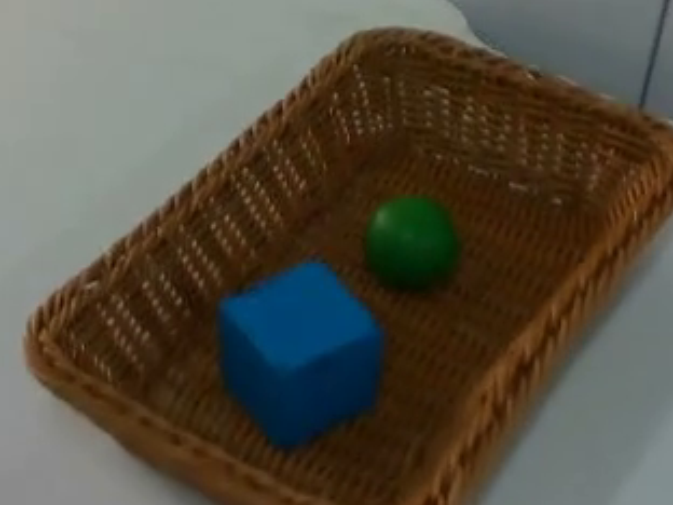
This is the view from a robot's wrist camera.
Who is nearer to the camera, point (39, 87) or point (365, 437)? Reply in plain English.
Point (365, 437) sits closer.
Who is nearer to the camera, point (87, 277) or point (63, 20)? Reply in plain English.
Point (87, 277) sits closer.
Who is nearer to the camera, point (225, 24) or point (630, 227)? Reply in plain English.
Point (630, 227) sits closer.
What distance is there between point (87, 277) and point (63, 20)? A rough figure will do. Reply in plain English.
Looks like 303 mm.
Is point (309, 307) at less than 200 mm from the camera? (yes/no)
no
